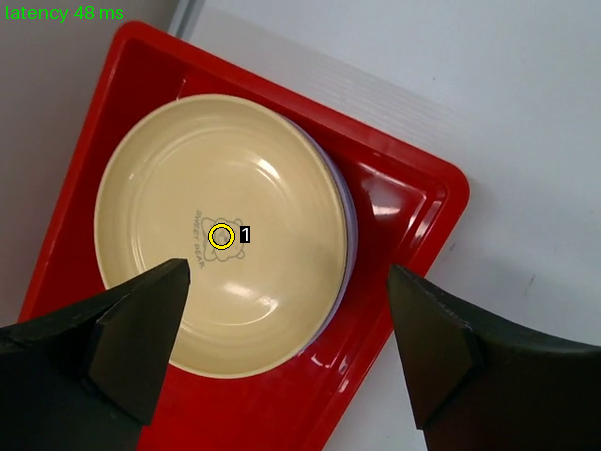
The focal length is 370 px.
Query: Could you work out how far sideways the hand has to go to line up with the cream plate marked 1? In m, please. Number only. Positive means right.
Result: -0.054
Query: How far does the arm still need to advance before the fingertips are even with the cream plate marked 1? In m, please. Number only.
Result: 0.090
